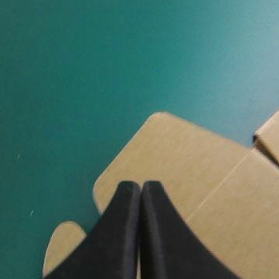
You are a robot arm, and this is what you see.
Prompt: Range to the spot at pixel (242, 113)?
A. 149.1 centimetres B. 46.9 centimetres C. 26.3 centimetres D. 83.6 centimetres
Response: B

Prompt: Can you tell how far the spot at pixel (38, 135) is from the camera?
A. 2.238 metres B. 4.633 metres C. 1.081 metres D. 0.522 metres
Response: D

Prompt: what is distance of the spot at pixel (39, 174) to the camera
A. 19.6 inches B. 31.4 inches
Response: A

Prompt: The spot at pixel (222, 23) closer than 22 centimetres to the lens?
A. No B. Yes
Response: A

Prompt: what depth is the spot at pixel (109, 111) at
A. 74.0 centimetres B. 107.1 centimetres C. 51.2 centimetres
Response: C

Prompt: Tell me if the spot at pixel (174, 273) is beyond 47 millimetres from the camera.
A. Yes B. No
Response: A

